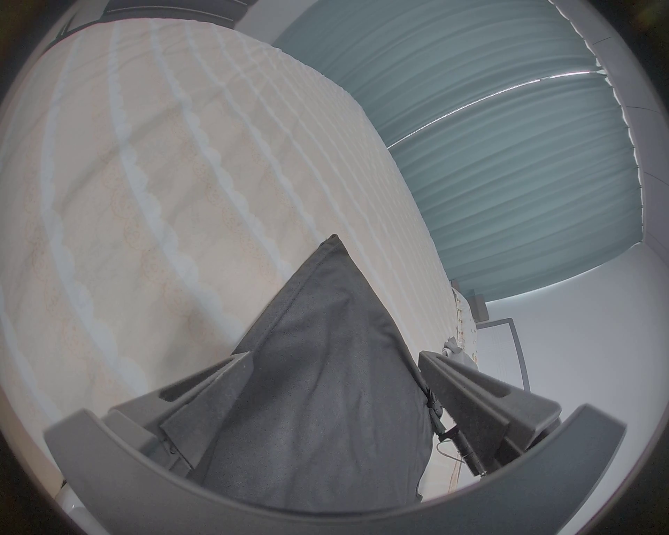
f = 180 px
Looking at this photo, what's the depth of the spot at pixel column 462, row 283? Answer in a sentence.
The z-distance from the camera to the spot at pixel column 462, row 283 is 155.4 centimetres.
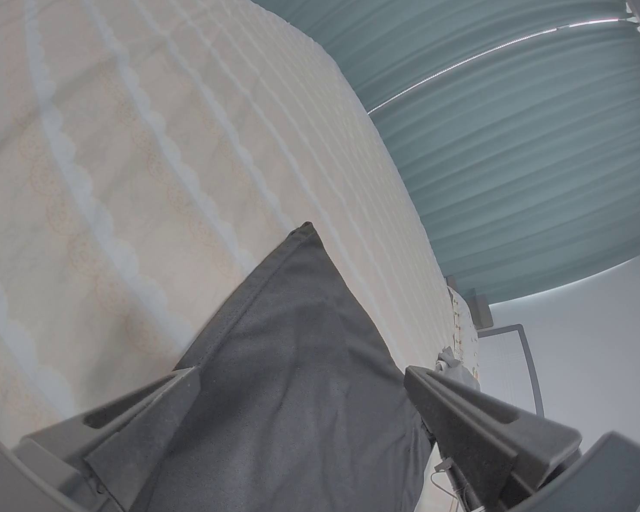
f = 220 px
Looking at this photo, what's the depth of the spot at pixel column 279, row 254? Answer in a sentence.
The z-distance from the camera to the spot at pixel column 279, row 254 is 20.6 centimetres.
